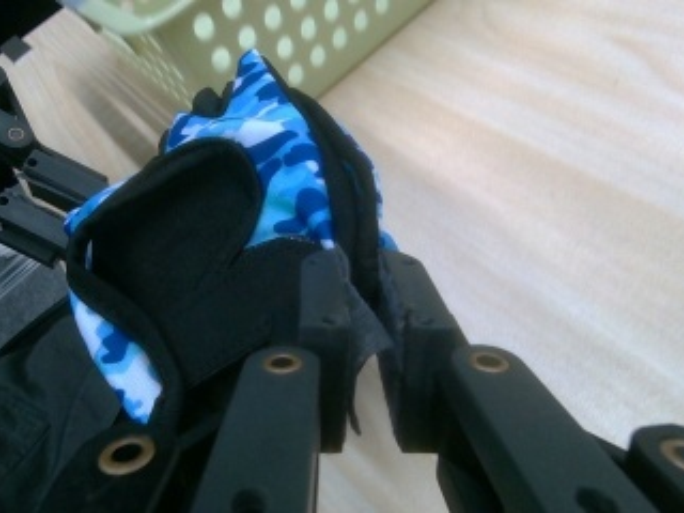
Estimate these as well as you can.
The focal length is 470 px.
Would you say the glove located at (214, 234) or the spot at (642, 152) is farther from the camera? Use a full sentence.
Looking at the glove located at (214, 234) and the spot at (642, 152), the one further back is the spot at (642, 152).
Say which is more distant from the camera: the spot at (60, 174) or the spot at (355, 255). Use a full sentence.
Out of the spot at (60, 174) and the spot at (355, 255), the one further from the camera is the spot at (60, 174).
For this image, is the spot at (67, 184) less than 0.062 metres away from the camera?
no
How far away from the viewer does the spot at (567, 246) sit? In metres, please. Use a full sentence.
The spot at (567, 246) lies at roughly 0.167 metres from the camera.
